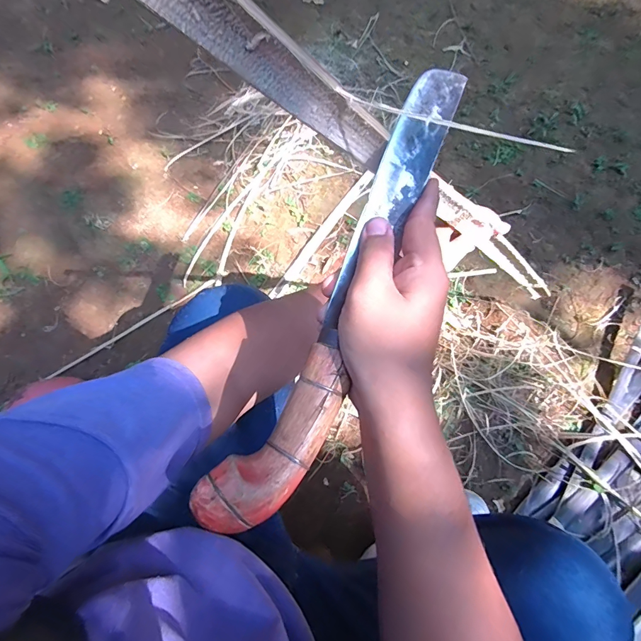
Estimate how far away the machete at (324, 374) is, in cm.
25.1
